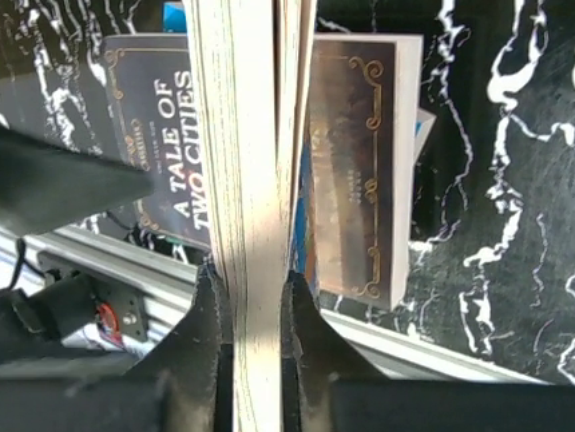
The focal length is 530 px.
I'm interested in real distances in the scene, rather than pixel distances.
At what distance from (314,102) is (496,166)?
11.0 cm

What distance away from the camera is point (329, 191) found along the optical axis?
0.285m

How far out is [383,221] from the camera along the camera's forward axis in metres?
0.273

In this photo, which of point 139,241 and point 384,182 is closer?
point 384,182

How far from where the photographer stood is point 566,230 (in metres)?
0.286

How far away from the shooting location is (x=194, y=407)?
0.057 m

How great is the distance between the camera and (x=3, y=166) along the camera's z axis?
0.212 m

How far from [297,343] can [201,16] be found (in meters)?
0.075

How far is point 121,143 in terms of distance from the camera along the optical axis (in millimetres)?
369

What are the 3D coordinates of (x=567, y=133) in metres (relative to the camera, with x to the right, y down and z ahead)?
(0.141, -0.042, 0.268)

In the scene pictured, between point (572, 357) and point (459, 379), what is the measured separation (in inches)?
3.04

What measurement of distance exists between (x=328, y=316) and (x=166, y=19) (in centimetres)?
25.1

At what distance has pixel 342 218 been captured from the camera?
11.29 inches

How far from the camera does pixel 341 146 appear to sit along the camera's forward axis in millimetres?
269

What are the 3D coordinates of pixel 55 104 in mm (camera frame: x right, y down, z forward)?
(-238, -114, 525)

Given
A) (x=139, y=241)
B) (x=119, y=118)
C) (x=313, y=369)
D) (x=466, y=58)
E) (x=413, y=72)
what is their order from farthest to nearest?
(x=139, y=241) → (x=119, y=118) → (x=466, y=58) → (x=413, y=72) → (x=313, y=369)

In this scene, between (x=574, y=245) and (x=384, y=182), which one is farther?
(x=574, y=245)

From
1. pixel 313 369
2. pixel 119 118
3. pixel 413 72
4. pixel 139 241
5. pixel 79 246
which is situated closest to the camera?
pixel 313 369

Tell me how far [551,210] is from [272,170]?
8.63 inches

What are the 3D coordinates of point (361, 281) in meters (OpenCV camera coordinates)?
(0.041, 0.037, 0.296)

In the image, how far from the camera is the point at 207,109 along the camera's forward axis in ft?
0.395

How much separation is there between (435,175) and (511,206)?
0.046 meters

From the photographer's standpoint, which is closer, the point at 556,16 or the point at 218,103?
the point at 218,103
